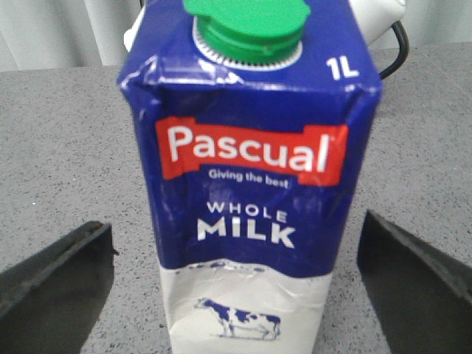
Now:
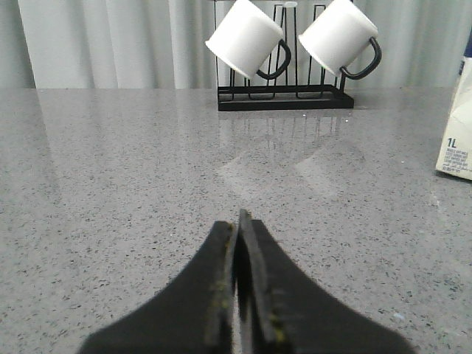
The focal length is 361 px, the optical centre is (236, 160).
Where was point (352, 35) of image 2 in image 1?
[367, 27]
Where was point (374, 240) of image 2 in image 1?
out of view
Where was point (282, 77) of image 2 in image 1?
hidden
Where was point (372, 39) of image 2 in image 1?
[398, 28]
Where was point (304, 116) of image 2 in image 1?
hidden
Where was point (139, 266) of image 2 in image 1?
out of view
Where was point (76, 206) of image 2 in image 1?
out of view
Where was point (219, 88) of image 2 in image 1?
hidden
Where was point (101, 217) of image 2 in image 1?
out of view
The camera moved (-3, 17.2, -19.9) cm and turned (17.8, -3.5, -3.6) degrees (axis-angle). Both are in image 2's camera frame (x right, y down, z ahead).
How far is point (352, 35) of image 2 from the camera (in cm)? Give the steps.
Match in image 1: (367, 27)
Lens distortion: small
With the camera's turn undone = (367, 27) rotated by (-17.8, 3.5, 3.6) degrees = (389, 152)
Disparity in y = 152 - 35 = 117 px
Pixels from centre = 152 - 160 = -8 px
Depth = (focal length * move down - pixels from centre * move ahead) / disparity = (361 * 17.2 - (-8) * (-19.9)) / 117 = (6209.2 - 159.2) / 117 = 6050 / 117 = 51.7 cm
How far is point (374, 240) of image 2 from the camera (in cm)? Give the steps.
Match in image 1: out of view, so can't triangulate
Depth by eye ~ 26.2 cm
